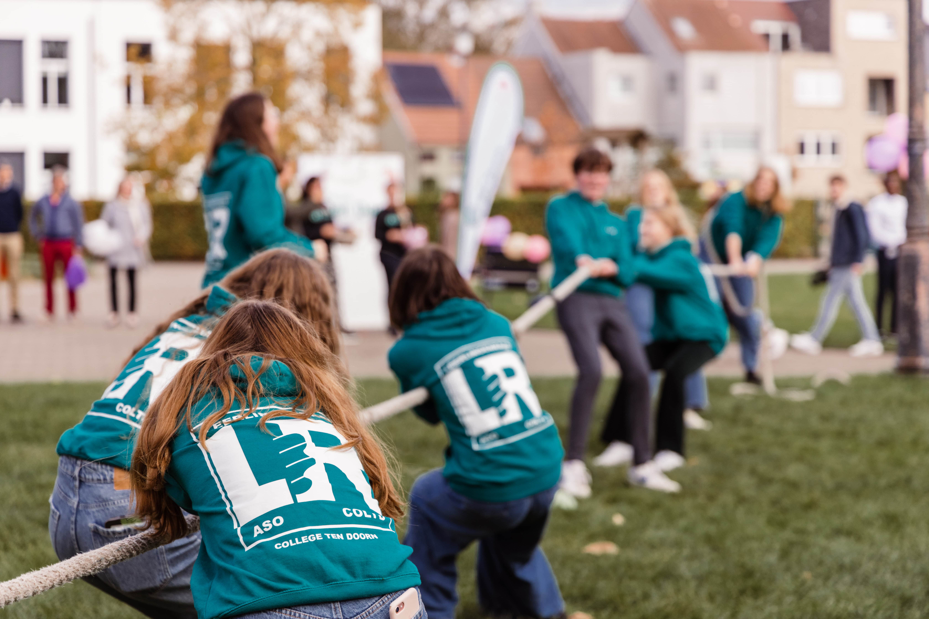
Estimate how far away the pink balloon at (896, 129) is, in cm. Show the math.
Edges: (902, 113), (903, 146)
Actual span ≈ 37.6 cm
Apparent span = √((903 - 902)² + (146 - 113)²) = 33 px
Focal length ≈ 1110 px
Distance = focal length · actual span / apparent span = 1110 · 37.6 / 33 = 1264.7 cm
